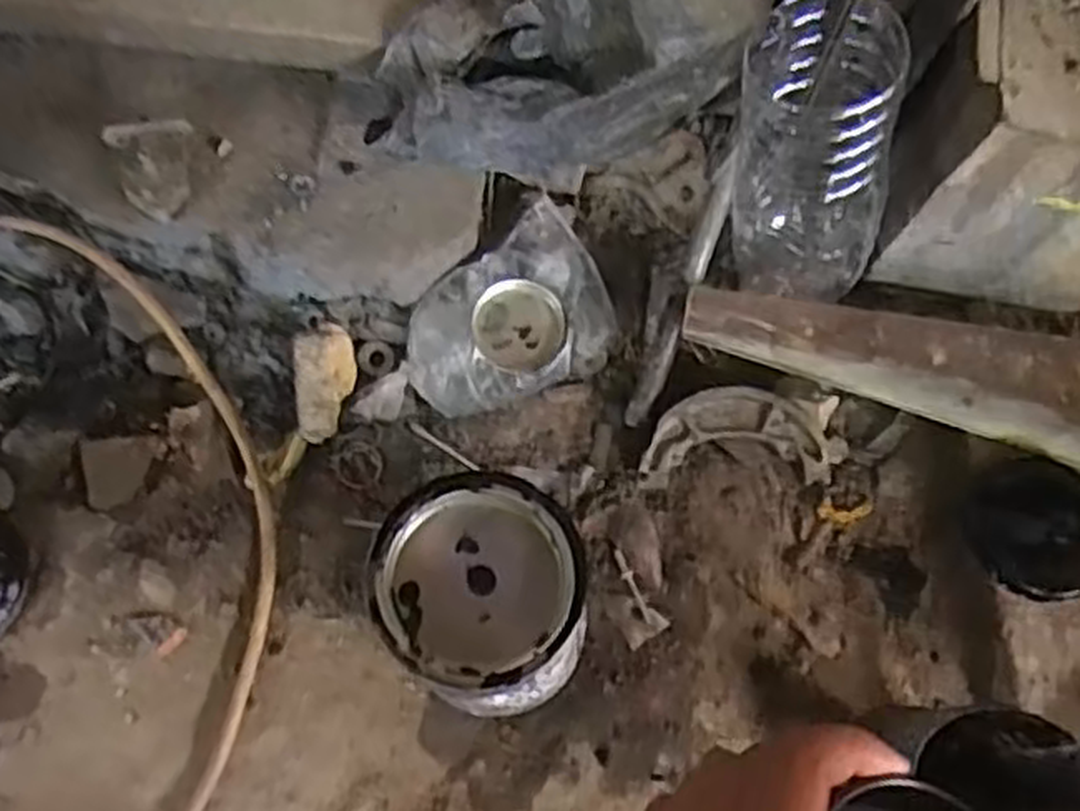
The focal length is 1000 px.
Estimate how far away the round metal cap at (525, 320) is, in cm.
63.6
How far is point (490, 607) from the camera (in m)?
0.491
